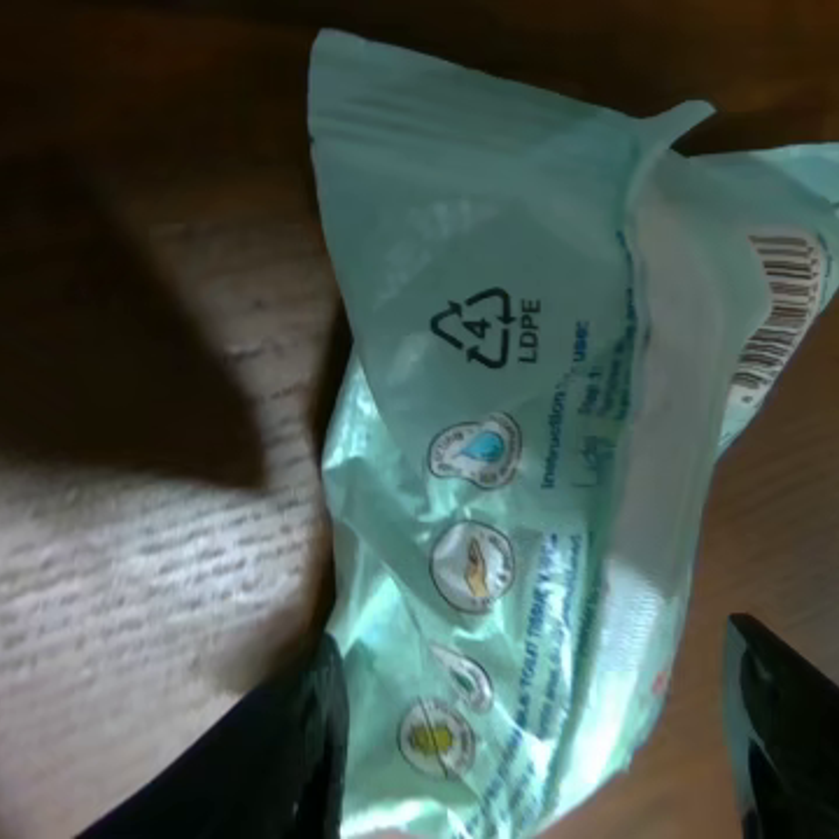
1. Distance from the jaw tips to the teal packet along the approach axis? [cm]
~1.6 centimeters
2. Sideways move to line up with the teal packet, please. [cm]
right: 0.8 centimeters
